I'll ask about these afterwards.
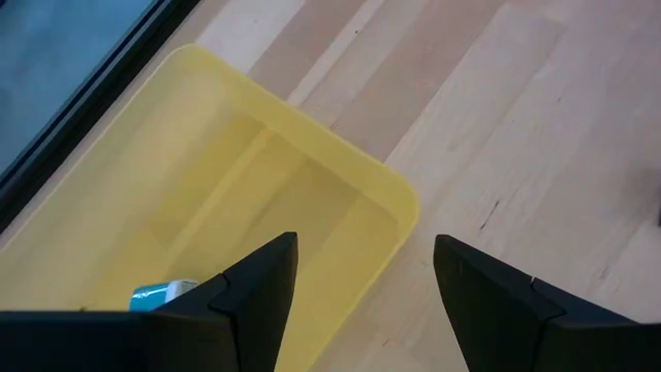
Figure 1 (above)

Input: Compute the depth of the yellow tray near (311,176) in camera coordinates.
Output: 0.238 meters
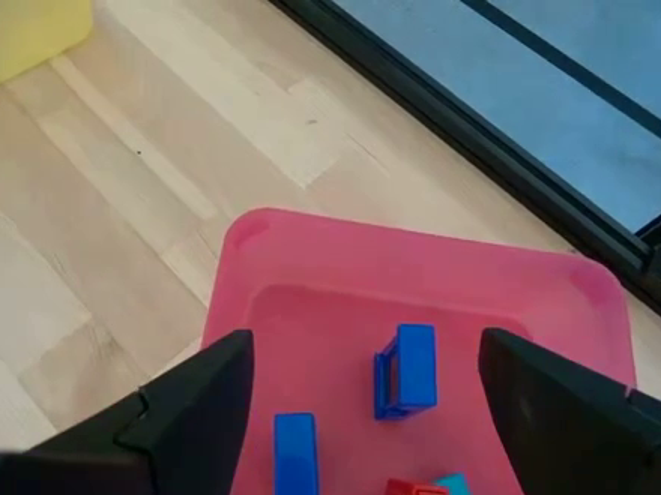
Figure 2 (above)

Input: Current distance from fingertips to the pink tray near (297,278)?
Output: 0.176 meters
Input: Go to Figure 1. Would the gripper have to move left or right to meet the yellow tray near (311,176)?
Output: Left
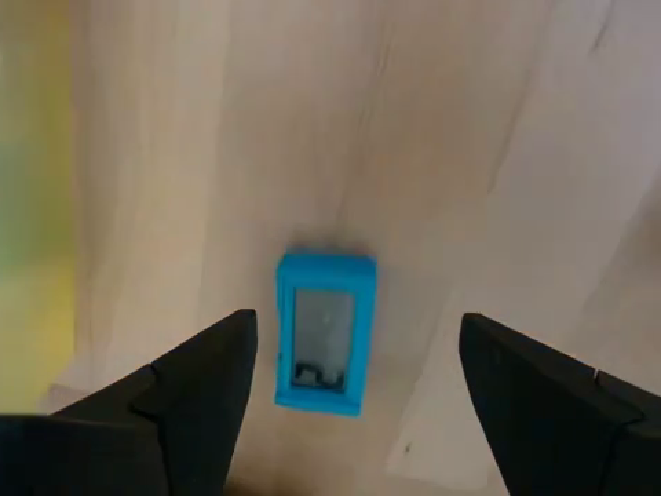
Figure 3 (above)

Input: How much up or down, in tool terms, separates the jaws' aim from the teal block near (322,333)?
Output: Down 0.030 meters
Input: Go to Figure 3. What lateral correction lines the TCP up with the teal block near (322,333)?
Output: Left 0.007 meters
